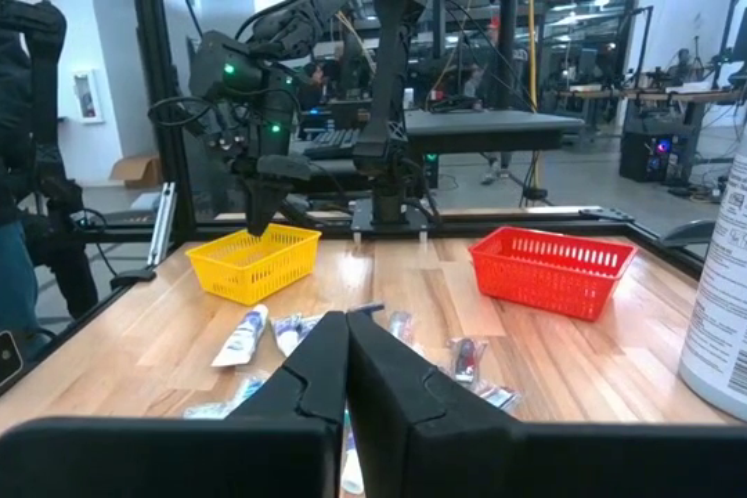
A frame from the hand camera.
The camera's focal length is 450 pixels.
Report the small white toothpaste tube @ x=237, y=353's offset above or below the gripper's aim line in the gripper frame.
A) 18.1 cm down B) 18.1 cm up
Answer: A
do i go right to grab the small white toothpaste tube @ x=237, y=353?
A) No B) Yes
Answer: A
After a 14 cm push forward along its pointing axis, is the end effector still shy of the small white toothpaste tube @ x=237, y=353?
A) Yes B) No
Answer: A
